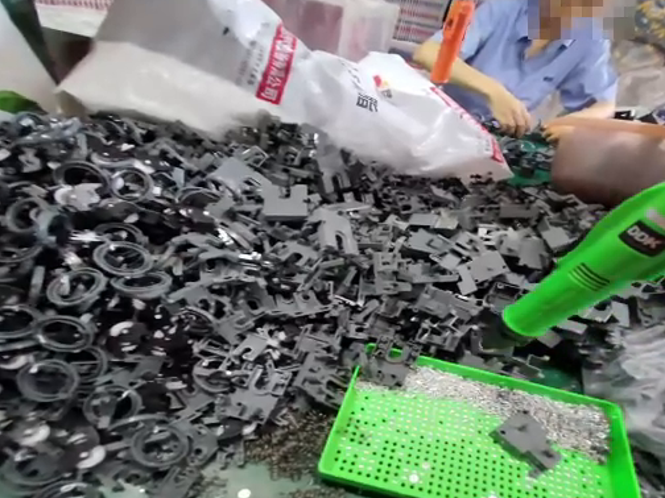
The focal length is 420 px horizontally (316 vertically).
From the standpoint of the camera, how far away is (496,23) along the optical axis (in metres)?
1.02

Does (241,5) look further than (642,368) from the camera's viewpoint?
Yes

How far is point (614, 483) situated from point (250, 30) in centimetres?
75.3

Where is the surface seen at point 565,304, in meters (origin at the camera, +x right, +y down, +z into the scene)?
(0.135, 0.042, 0.228)

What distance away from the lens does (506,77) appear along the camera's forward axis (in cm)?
111.4

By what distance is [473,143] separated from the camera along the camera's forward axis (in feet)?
2.22

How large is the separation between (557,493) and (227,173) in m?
0.49

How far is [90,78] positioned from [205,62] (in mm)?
130

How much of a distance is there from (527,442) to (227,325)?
0.28 meters

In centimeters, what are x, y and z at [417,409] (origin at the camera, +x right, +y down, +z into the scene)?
(7.8, 19.2, 35.7)

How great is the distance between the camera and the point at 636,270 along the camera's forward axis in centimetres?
19.0

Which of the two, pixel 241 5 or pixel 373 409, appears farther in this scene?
pixel 241 5

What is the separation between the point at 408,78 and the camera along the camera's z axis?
78.6 cm

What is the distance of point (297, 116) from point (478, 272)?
347mm

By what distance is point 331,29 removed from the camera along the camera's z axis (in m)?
1.96

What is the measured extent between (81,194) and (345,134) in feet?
1.15

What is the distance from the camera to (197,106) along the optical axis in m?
0.54

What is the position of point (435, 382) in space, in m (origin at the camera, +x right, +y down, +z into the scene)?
(0.099, 0.168, 0.378)

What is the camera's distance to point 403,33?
4.13 m

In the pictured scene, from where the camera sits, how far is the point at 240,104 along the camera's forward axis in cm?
54.5
